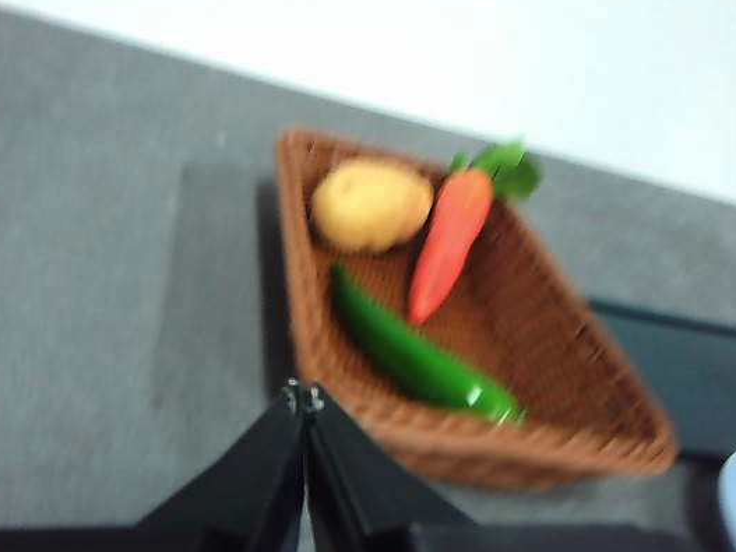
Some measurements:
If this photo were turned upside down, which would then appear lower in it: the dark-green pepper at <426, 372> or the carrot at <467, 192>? the carrot
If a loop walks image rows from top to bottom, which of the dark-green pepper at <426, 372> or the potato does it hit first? the potato
